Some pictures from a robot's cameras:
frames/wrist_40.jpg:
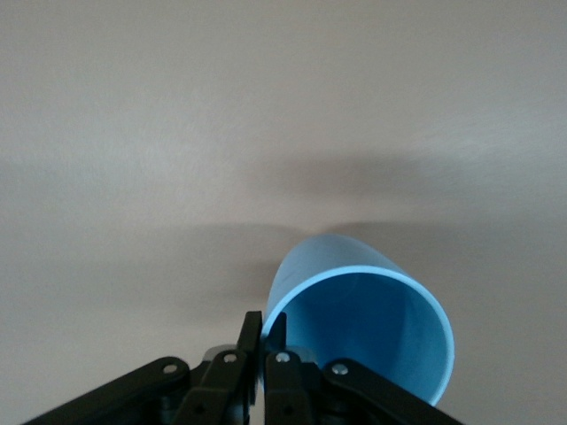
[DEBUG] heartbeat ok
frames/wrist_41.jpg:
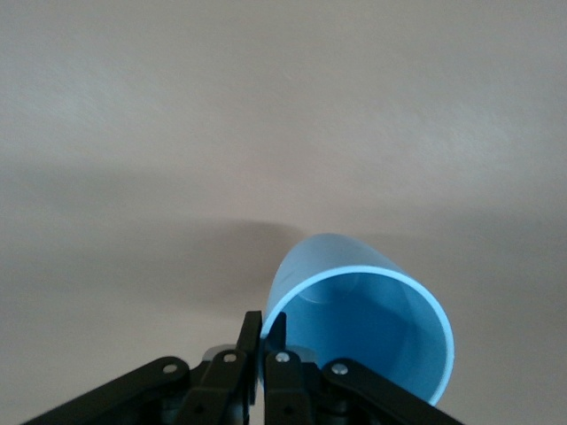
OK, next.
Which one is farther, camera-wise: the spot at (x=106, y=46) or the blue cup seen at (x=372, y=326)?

spot at (x=106, y=46)

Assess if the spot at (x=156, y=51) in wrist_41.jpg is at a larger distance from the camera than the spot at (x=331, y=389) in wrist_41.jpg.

yes

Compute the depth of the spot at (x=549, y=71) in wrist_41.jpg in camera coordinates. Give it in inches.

10.6

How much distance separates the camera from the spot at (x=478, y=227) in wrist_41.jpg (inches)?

11.2

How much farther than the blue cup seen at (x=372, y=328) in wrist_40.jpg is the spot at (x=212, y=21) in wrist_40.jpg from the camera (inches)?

1.4

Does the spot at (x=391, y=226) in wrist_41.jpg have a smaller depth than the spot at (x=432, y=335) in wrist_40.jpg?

no

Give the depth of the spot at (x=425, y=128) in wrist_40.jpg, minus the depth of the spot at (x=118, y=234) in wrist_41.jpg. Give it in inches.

-1.5

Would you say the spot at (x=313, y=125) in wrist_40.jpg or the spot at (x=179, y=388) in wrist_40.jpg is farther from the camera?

spot at (x=313, y=125) in wrist_40.jpg

